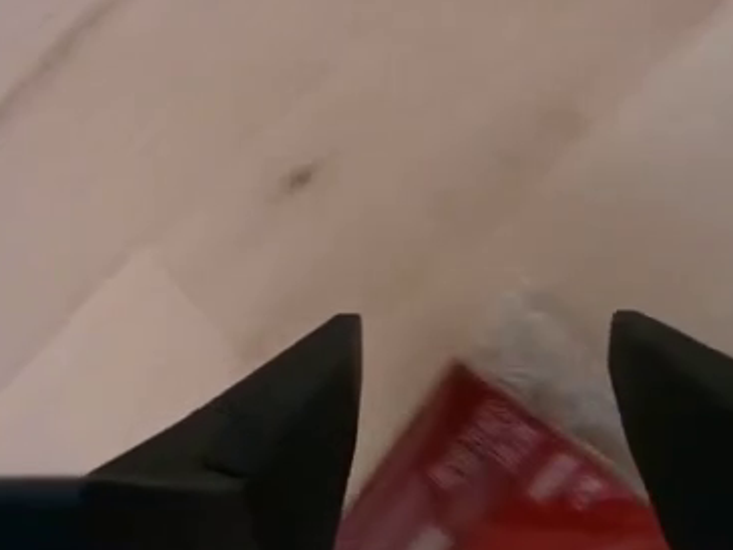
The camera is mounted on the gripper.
fingertip move to the popcorn bag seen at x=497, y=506	Right 3 mm, down 33 mm and back 0 mm.
